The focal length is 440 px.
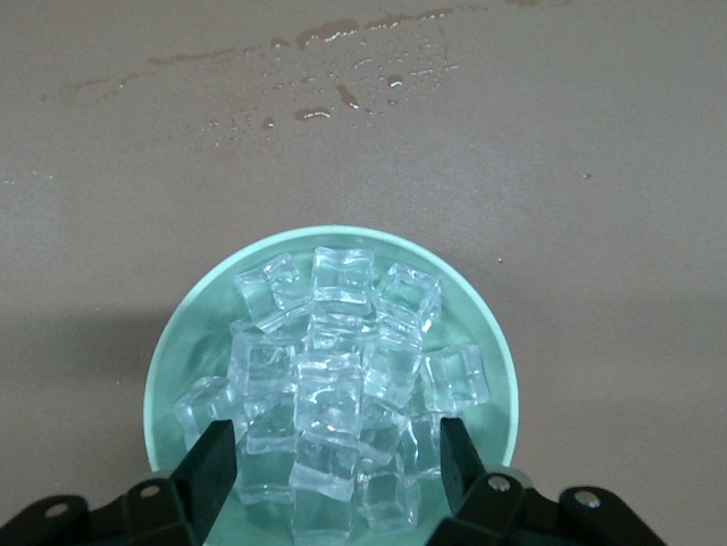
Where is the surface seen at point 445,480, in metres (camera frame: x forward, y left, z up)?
(0.142, -0.026, -0.067)

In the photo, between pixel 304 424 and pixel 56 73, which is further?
pixel 56 73

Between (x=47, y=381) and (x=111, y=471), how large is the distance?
51 millimetres

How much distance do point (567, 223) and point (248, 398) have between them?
0.168 m

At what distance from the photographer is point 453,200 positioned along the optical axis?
0.693 feet

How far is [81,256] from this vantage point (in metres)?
0.201

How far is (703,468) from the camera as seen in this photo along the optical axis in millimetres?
221

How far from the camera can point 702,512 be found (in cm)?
22.2

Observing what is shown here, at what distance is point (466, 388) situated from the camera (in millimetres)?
172

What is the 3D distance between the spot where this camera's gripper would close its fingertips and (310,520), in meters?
0.037

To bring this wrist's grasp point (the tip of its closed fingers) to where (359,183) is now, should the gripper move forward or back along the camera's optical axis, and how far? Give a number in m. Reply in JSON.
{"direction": "forward", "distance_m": 0.045}

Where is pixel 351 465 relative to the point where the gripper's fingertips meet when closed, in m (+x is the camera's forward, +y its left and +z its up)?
(0.006, -0.005, -0.014)

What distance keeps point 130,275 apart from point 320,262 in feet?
0.319

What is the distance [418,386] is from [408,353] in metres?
0.014

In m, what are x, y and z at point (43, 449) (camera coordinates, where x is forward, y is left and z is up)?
(0.202, 0.149, -0.081)

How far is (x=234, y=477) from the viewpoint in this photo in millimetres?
151

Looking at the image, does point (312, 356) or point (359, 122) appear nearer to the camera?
point (312, 356)

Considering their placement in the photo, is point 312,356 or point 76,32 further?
point 76,32

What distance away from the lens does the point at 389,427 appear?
6.83 inches

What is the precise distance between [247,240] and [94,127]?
8.6 cm

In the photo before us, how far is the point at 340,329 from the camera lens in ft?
0.570

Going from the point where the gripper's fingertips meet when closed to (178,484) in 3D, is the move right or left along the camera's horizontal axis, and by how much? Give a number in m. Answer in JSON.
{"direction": "left", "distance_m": 0.038}

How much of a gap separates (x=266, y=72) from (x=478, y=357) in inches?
6.28

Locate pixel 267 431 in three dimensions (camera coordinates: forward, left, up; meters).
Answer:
(0.168, 0.038, -0.060)

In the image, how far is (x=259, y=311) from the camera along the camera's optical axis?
170 mm
